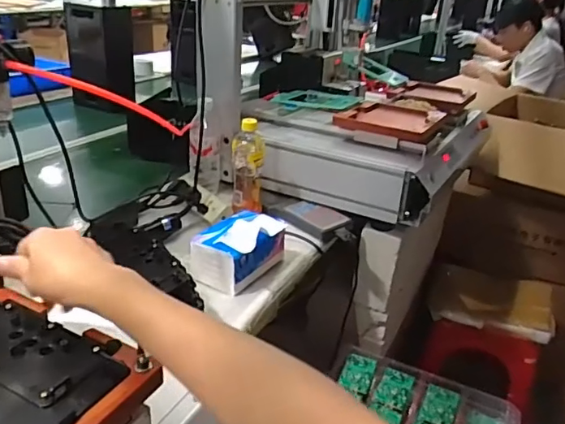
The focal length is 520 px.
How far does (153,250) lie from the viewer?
72.7cm

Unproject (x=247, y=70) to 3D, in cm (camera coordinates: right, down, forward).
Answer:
(-18.7, -75.2, 275.9)

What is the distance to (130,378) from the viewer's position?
1.343 ft

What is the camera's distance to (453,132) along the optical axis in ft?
3.945

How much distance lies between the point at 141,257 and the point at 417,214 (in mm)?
540

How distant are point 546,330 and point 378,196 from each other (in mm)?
558

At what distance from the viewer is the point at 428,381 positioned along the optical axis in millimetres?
1019

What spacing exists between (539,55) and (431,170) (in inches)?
49.02

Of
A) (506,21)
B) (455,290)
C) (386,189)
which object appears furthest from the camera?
(506,21)

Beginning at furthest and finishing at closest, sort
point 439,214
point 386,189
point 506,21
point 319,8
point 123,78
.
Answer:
1. point 506,21
2. point 123,78
3. point 439,214
4. point 319,8
5. point 386,189

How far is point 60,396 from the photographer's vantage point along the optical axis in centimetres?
38.6

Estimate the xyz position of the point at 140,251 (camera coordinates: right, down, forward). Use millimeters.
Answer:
(-201, 55, 731)

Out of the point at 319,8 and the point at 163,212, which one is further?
the point at 319,8

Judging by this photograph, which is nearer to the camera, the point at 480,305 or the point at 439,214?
the point at 480,305

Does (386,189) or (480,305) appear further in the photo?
(480,305)

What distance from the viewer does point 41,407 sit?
1.247 ft

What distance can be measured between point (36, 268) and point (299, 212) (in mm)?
721

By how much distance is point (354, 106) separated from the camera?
3.785 ft

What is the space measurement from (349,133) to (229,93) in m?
0.269

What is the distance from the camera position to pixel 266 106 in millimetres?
1287

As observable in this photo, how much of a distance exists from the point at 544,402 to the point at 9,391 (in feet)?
4.472

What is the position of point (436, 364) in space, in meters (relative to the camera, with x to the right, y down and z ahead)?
(0.423, 0.418, 1.428)

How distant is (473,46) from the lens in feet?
8.677
